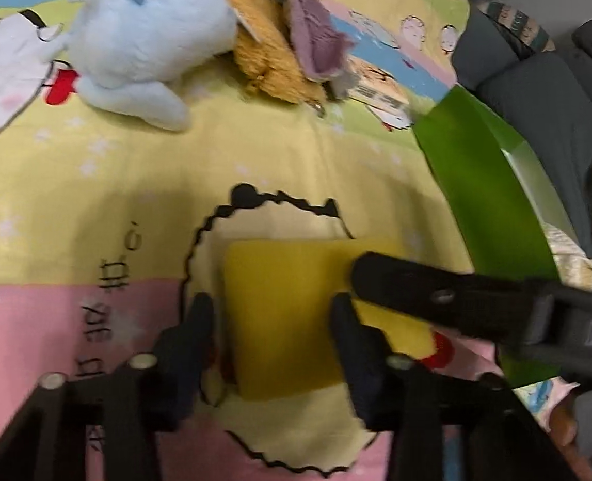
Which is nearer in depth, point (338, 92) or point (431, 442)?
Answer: point (431, 442)
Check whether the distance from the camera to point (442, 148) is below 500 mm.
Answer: yep
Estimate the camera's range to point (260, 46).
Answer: approximately 151 mm
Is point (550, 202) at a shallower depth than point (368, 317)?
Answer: nope
